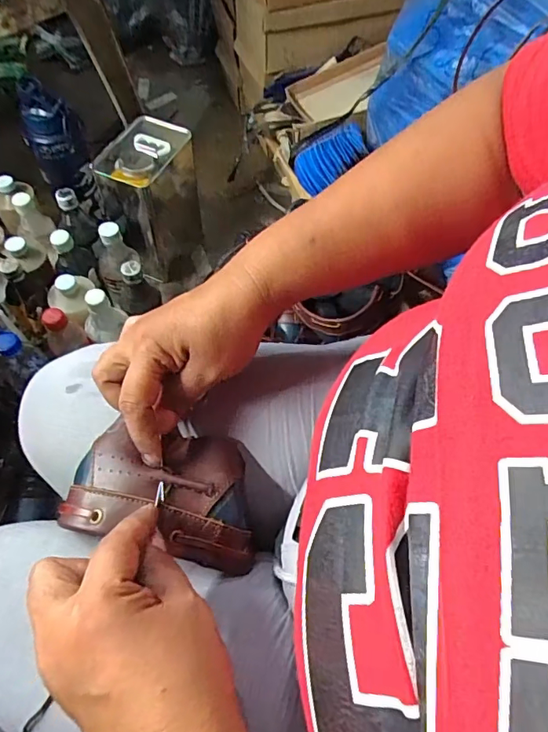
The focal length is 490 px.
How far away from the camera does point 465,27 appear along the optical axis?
0.587 m

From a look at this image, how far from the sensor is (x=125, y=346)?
31.3 centimetres

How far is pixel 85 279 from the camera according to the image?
777mm

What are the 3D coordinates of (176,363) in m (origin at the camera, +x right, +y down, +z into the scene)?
(-0.060, -0.002, 0.298)

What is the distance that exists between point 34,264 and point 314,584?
75.5 centimetres

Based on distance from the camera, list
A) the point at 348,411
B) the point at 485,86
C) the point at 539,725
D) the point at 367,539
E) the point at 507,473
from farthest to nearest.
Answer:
the point at 485,86 → the point at 348,411 → the point at 367,539 → the point at 507,473 → the point at 539,725

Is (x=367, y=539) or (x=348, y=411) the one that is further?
(x=348, y=411)

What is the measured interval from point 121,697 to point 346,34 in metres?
1.100

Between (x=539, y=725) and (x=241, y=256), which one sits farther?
(x=241, y=256)

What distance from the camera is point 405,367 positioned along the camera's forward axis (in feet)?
0.743

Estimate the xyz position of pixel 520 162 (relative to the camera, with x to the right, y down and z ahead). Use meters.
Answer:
(0.131, -0.108, 0.261)

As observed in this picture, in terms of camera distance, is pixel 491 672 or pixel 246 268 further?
pixel 246 268

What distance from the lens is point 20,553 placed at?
0.306 meters

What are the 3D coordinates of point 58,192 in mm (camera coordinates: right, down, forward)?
(-345, -279, 787)

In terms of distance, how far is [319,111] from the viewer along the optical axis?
3.247 ft

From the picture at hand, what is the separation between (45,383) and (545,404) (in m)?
0.340

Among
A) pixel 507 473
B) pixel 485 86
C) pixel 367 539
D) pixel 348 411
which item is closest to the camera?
pixel 507 473

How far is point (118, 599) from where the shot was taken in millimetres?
209

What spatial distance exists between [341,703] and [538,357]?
0.487ft

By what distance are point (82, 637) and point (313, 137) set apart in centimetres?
77.6

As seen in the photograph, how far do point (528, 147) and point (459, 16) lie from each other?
0.463 meters

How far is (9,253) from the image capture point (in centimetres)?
79.0

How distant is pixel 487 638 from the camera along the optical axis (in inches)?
5.02
